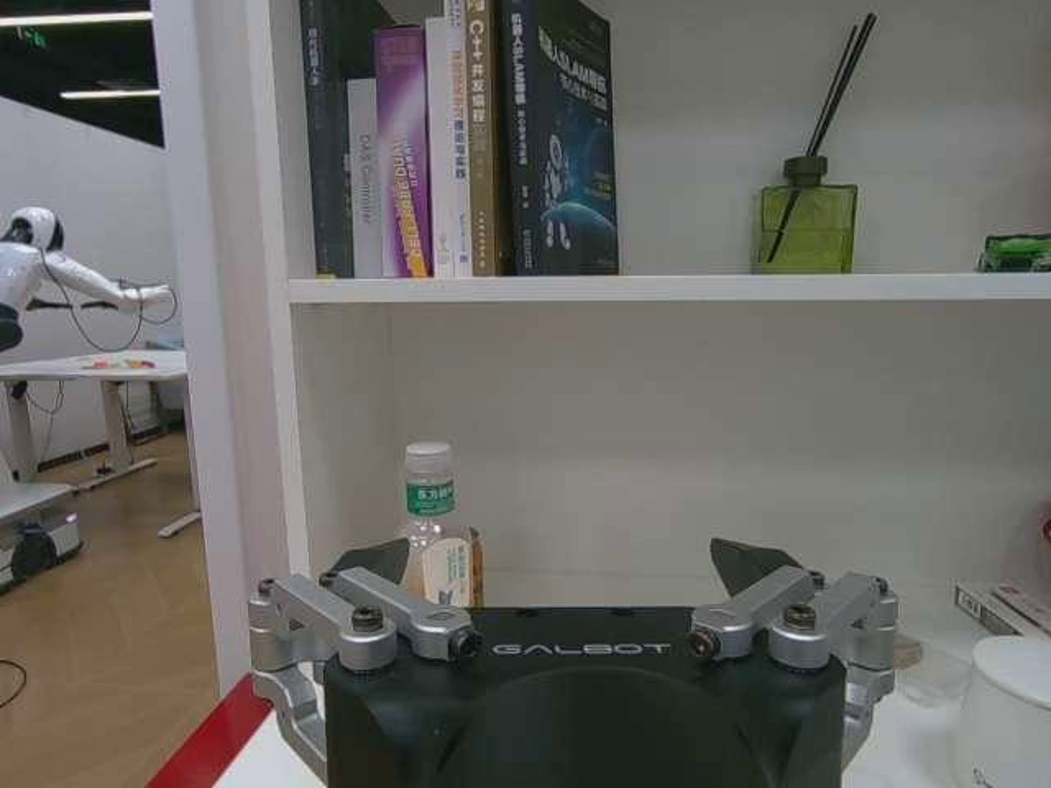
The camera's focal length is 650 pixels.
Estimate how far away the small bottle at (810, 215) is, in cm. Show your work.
Actual size ≈ 8.8 cm
Edges: (762, 213), (854, 217)
Size in the image = sqrt((854 - 762)^2 + (217 - 213)^2) = 92 px
Distance = focal length * actual size / size in the image = 650 * 8.8 / 92 = 62.2 cm
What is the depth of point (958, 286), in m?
0.448
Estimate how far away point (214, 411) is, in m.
0.792
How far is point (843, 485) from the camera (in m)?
0.719
